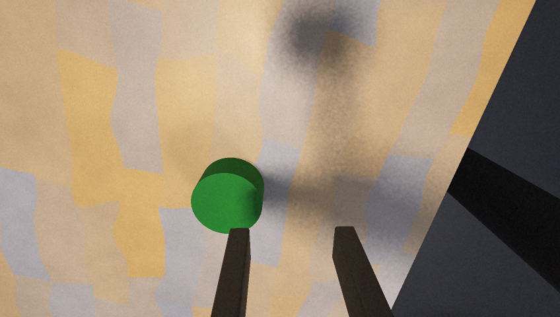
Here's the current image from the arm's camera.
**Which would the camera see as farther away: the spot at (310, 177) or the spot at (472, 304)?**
the spot at (472, 304)

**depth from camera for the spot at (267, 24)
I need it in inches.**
approx. 6.8 in

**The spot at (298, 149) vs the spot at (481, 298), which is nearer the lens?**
the spot at (298, 149)

